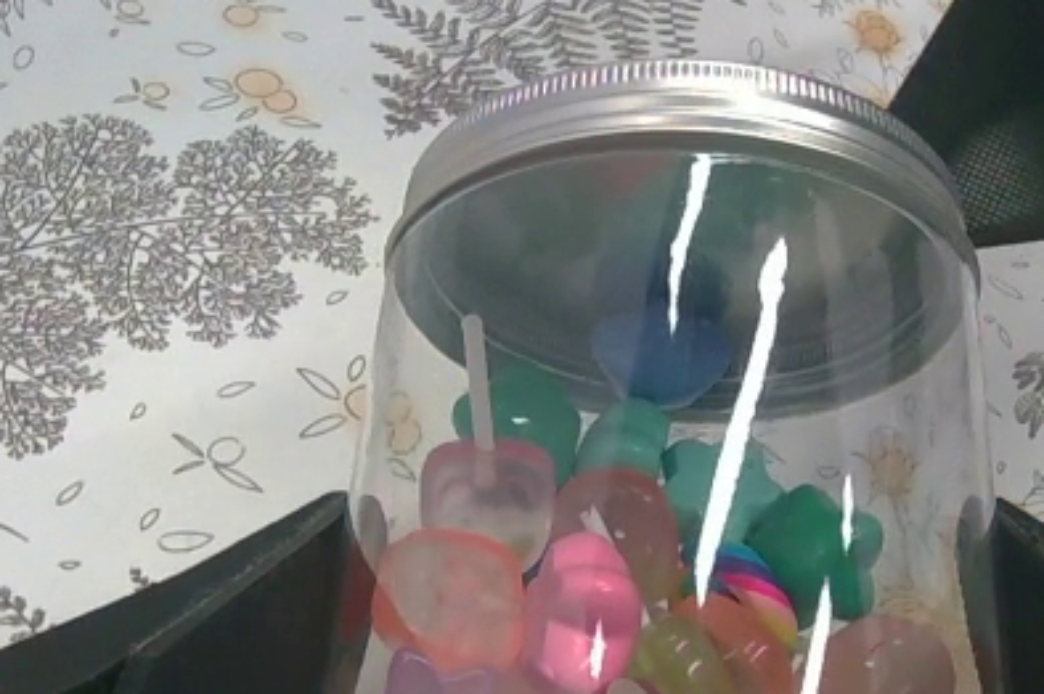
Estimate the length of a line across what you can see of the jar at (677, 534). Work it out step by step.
Real span ≈ 7.4 cm
Opposite edges: (354, 525), (987, 543)
Span in pixels = √((987 - 354)² + (543 - 525)²) = 633 px
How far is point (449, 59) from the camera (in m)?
0.29
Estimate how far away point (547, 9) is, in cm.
31.5
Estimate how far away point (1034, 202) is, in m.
0.20
